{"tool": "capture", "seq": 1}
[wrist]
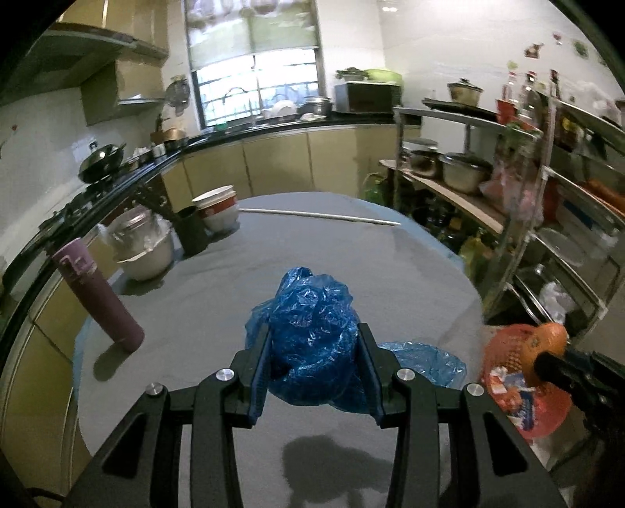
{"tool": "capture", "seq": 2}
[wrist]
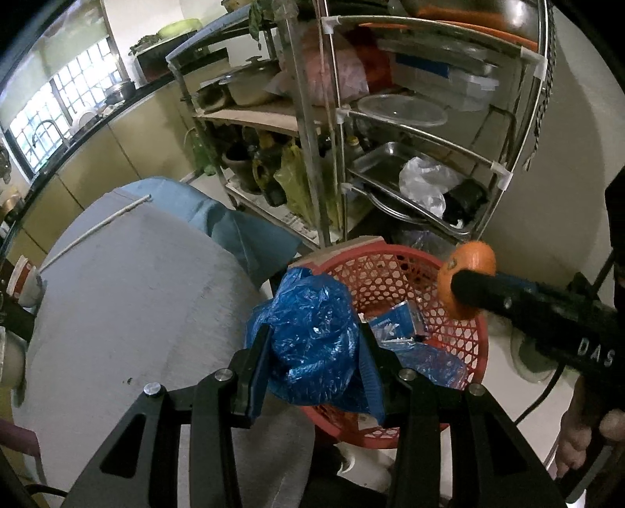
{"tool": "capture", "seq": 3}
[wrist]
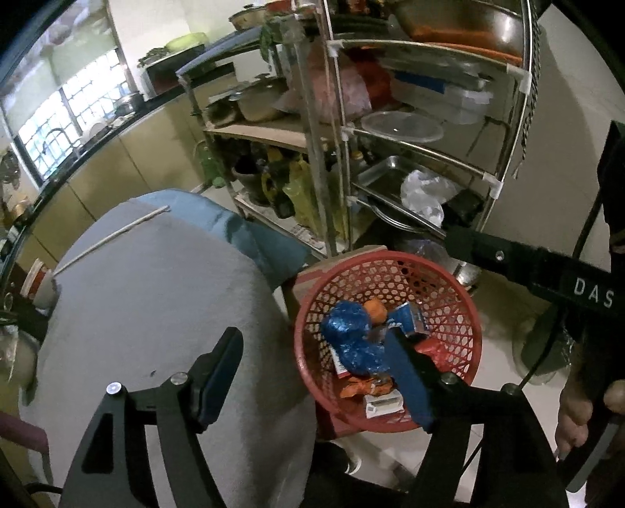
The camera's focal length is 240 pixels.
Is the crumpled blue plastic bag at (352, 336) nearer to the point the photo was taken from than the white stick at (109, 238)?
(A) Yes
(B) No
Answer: (A) Yes
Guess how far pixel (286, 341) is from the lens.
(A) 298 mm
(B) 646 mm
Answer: (A) 298 mm
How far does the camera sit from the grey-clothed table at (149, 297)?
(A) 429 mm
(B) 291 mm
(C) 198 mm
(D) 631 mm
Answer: (B) 291 mm
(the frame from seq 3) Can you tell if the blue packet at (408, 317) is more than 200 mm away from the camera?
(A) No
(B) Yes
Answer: (B) Yes
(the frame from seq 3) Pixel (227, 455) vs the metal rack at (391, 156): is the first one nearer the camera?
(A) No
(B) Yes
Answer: (B) Yes
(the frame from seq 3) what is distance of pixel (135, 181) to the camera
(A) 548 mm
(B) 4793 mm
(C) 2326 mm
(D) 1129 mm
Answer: (D) 1129 mm
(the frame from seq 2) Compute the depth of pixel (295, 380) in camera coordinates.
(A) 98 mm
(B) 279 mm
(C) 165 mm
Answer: (A) 98 mm
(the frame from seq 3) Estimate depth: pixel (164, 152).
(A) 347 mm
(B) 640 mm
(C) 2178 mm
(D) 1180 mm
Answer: (D) 1180 mm
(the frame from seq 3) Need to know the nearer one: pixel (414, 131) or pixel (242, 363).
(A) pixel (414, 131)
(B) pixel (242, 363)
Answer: (B) pixel (242, 363)
